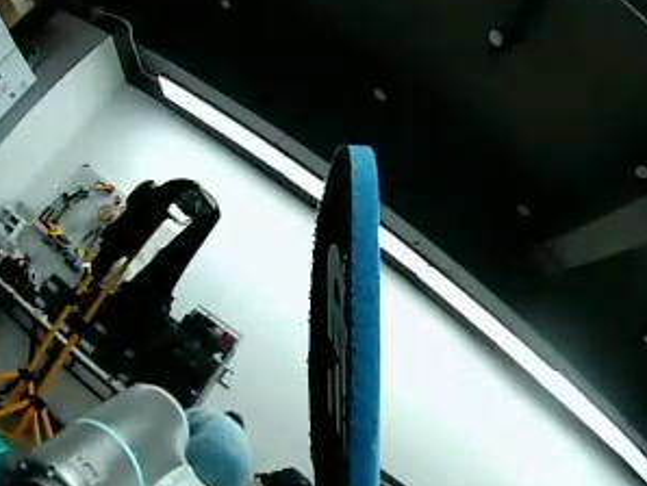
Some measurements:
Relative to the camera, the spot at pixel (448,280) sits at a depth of 3.03 m.
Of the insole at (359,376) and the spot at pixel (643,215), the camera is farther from the spot at pixel (643,215).
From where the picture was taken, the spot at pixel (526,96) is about 2.33 m away.
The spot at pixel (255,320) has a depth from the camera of 3.10 m.
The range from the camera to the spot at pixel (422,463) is 2.93 m.
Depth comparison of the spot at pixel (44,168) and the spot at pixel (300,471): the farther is the spot at pixel (44,168).
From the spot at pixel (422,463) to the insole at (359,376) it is 3.30 m.
